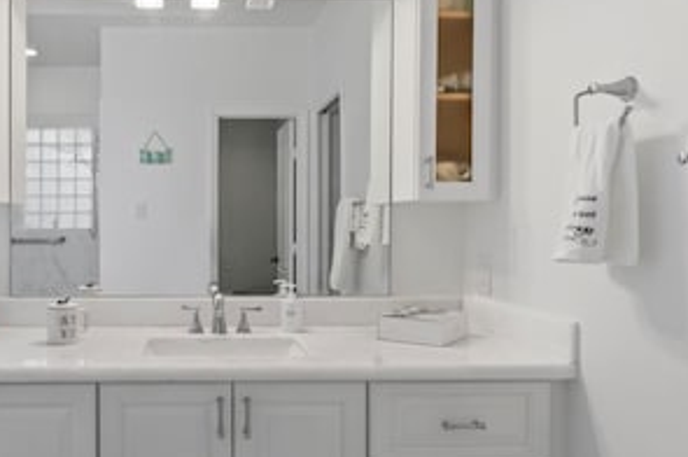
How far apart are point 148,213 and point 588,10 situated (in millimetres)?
1342

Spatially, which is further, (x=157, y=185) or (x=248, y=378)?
(x=157, y=185)

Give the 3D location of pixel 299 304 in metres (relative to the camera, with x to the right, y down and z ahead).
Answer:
(-0.14, 0.24, 2.64)

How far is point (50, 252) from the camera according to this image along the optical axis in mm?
2576

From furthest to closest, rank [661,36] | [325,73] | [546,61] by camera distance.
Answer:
1. [325,73]
2. [546,61]
3. [661,36]

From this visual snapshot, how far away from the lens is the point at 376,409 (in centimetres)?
204

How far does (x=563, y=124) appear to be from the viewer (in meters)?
2.22

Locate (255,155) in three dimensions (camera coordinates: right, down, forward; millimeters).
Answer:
(-285, -231, 2683)

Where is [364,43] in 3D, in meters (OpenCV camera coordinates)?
(0.05, -0.58, 2.76)

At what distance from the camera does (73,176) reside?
8.46 ft

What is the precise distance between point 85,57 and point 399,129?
3.31 feet

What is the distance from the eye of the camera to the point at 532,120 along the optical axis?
239cm

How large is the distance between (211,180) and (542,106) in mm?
982

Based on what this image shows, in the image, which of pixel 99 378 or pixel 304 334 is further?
pixel 304 334

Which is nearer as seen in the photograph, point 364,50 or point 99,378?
point 99,378

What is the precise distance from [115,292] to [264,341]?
1.75 feet

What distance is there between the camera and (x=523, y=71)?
8.04 feet

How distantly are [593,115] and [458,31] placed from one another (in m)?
0.64

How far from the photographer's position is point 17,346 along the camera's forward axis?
2223 mm

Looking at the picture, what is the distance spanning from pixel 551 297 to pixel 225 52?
123 centimetres

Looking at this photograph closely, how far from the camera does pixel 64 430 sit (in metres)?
1.88

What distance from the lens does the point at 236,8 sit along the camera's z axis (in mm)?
2694

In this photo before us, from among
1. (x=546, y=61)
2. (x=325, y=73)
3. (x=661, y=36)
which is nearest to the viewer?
(x=661, y=36)
